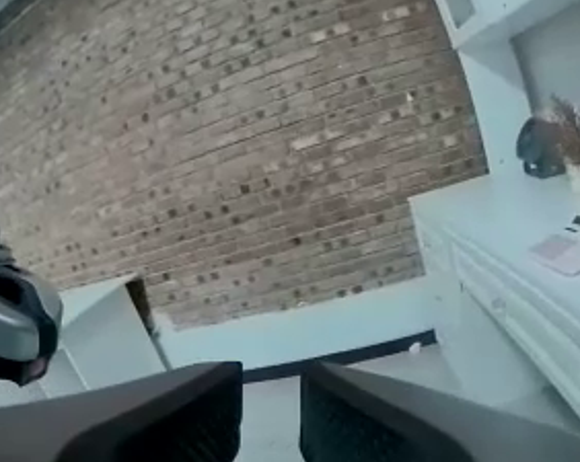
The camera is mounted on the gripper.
Is the point at (513,368) less than 2 feet away from where the picture was taken?
no
Please compute the straight-line distance between the point at (513,368) and the point at (500,105). In feet, please. Digits only.
3.2
Ranking the point at (35,17) and the point at (500,105) by distance from the camera, which comes out farther?
point at (35,17)
If you stretched a string from the point at (461,140) straight to the point at (348,191), how long would it be? In feet, please. Digits only.
1.8
How far away from the viewer does the point at (276,169) sit? In feet, please. Digits only.
4.4
Give me the depth of the point at (389,165). In feet, please. Digits only.
4.2
Tell me how far it is between the point at (35,17) and the point at (276,169). In feet, please. Digits only.
5.5
